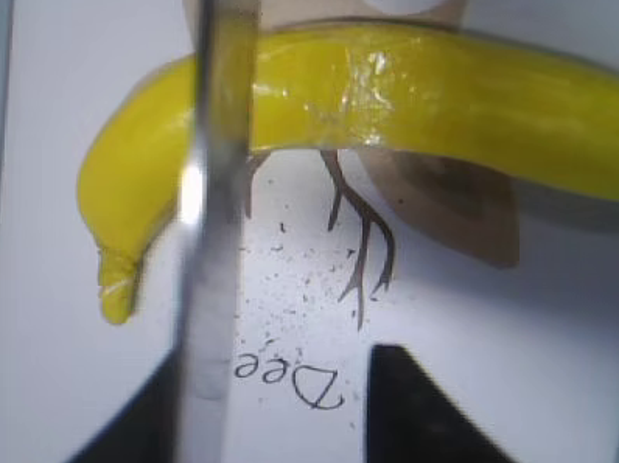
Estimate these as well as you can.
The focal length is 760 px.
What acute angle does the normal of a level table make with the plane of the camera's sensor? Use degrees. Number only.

76

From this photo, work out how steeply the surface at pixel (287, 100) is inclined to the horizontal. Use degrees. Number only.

10

